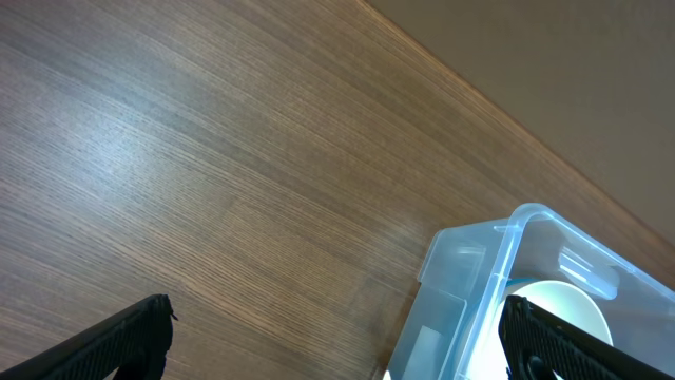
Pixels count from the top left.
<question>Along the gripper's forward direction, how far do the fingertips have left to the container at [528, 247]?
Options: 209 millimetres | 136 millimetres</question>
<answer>209 millimetres</answer>
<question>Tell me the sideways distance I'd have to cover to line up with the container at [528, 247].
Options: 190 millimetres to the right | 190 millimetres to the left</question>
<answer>190 millimetres to the right</answer>
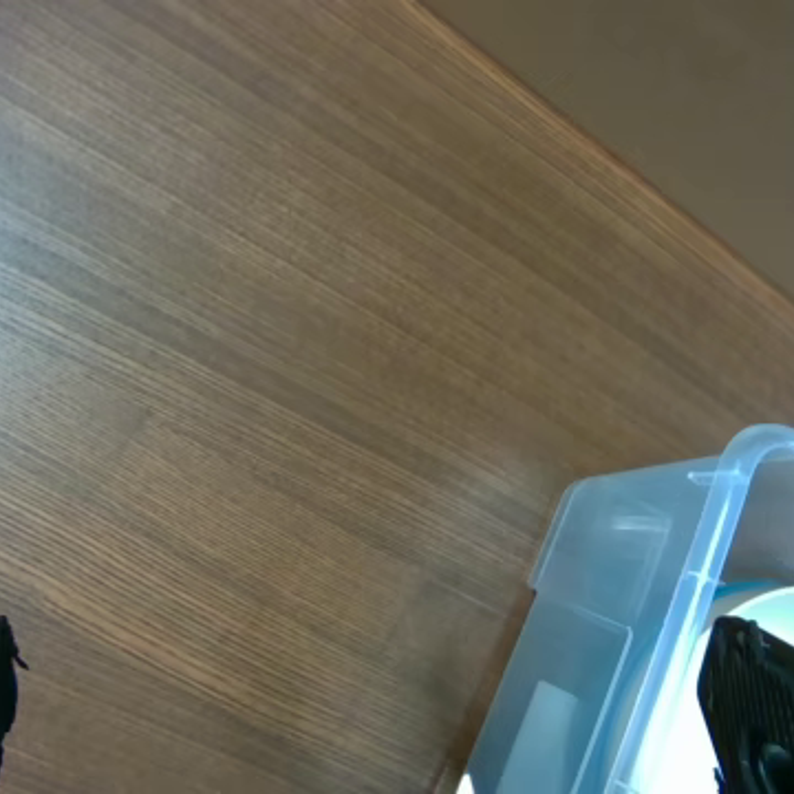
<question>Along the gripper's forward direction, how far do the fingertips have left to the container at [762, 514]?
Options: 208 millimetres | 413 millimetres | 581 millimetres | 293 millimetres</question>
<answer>208 millimetres</answer>
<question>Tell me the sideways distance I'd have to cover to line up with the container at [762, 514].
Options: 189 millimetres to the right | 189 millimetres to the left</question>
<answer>189 millimetres to the right</answer>
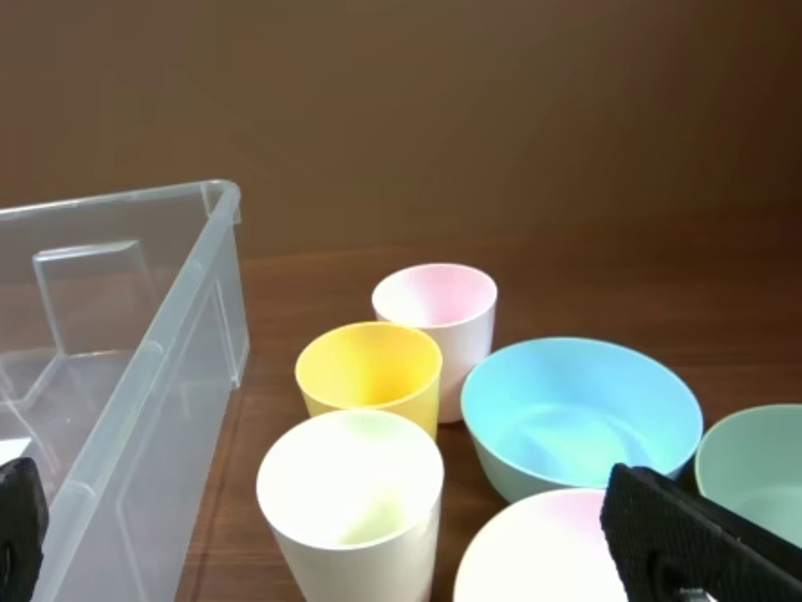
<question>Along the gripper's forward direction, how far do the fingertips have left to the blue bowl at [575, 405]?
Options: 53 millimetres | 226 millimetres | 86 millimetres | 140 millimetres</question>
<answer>226 millimetres</answer>
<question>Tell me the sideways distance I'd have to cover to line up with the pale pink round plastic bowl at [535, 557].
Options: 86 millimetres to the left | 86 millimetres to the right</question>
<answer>86 millimetres to the right</answer>
